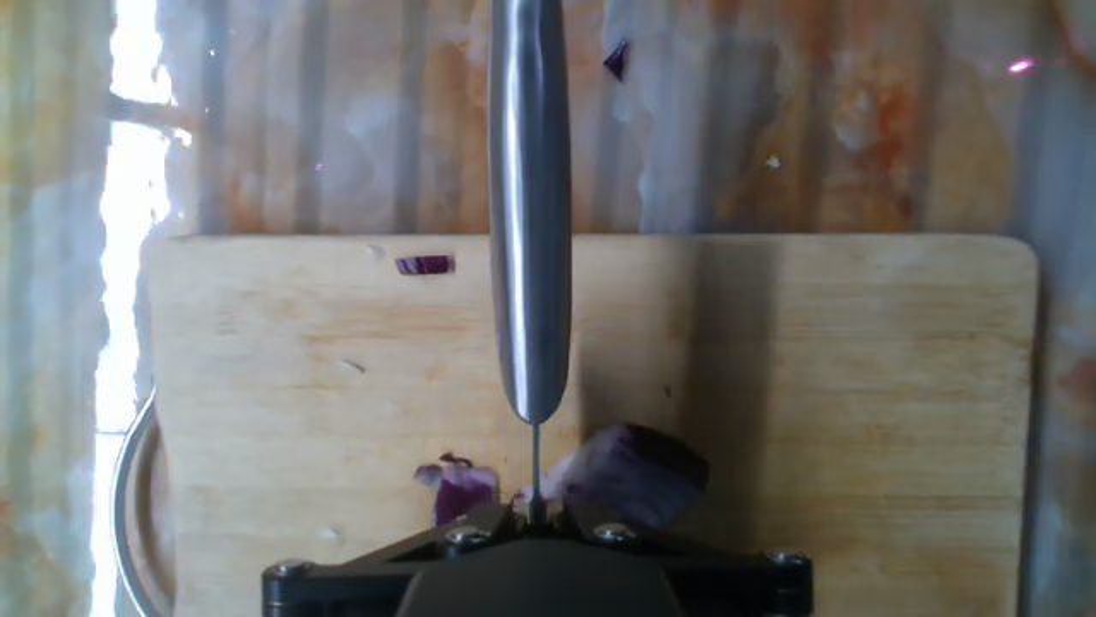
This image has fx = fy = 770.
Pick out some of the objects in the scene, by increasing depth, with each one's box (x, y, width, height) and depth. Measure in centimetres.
- wooden cutting board: [149, 237, 887, 380], 29.0 cm
- red onion piece: [541, 425, 168, 103], 29.1 cm
- red onion piece: [396, 255, 60, 21], 29.2 cm
- red onion piece: [414, 454, 84, 72], 30.0 cm
- red onion piece: [603, 39, 27, 43], 30.2 cm
- round metal bowl: [111, 392, 64, 225], 32.7 cm

